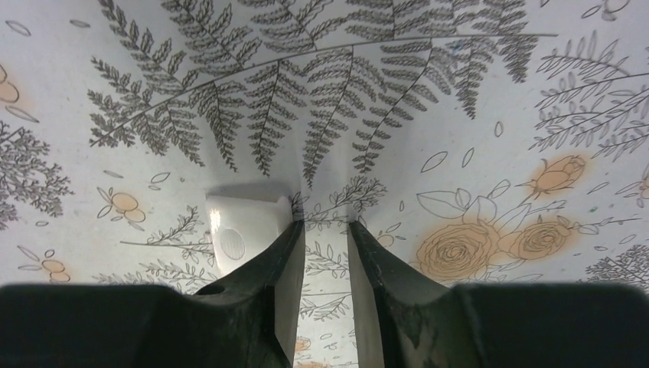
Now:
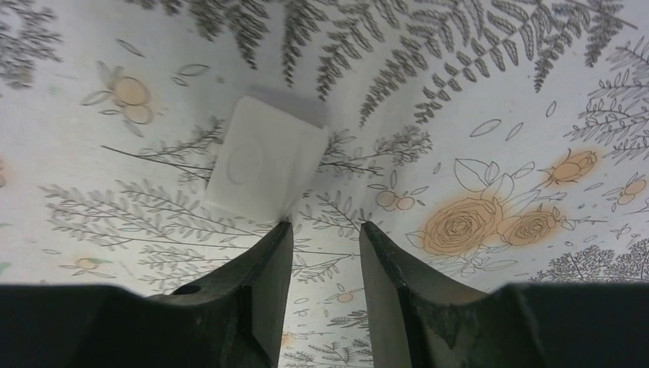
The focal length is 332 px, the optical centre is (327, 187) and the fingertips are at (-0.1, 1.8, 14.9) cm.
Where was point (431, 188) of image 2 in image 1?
[404, 223]
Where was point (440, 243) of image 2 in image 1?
[440, 269]
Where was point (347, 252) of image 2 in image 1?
[347, 290]
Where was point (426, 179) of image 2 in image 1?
[395, 217]
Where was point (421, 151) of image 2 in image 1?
[377, 195]
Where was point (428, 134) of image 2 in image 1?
[377, 179]
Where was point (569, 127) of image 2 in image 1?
[531, 140]
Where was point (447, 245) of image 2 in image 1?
[449, 270]
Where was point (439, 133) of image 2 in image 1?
[387, 176]
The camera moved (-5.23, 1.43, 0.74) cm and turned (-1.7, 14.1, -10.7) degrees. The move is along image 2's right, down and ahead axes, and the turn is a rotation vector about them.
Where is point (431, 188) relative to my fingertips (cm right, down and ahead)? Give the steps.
In image 1: (404, 223)
Lens distortion: small
Corrected for the turn = (404, 223) rotated by (1.7, -14.1, 10.7) degrees = (314, 218)
Shift in x = 314 − 431 = -117 px
Pixels from centre = 314 − 327 = -13 px
Depth = (focal length × move right − pixels from centre × move ahead) / shift = (332 × (-5.23) − (-13) × 0.74) / (-117) = (-1736.36 − (-9.62)) / (-117) = -1726.74 / (-117) = 14.8 cm
Right of the camera = (x − centre x) × depth / focal length = (431 − 327) × 14.8 / 332 = 4.6 cm
Down from the camera = (y − centre y) × depth / focal length = (188 − 187) × 14.8 / 332 = 0.0 cm
Offset = (right, down, depth) − fingertips = (4.6, 0.0, 14.8) − (-0.1, 1.8, 14.9) = (4.7, -1.8, -0.1) cm
Between the fingers? maybe
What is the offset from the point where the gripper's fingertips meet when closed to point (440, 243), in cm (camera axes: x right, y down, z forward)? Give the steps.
In image 1: (440, 269)
Lens distortion: small
Corrected for the turn = (440, 269) rotated by (1.7, -14.1, 10.7) degrees = (339, 266)
Shift in x = 339 − 440 = -101 px
Pixels from centre = 339 − 327 = 12 px
Depth = (focal length × move right − pixels from centre × move ahead) / shift = (332 × (-5.23) − 12 × 0.74) / (-101) = (-1736.36 − 8.88) / (-101) = -1745.24 / (-101) = 17.3 cm
Right of the camera = (x − centre x) × depth / focal length = (440 − 327) × 17.3 / 332 = 5.9 cm
Down from the camera = (y − centre y) × depth / focal length = (243 − 187) × 17.3 / 332 = 2.9 cm
Offset = (right, down, depth) − fingertips = (5.9, 2.9, 17.3) − (-0.1, 1.8, 14.9) = (6.0, 1.1, 2.4) cm
Between the fingers? no
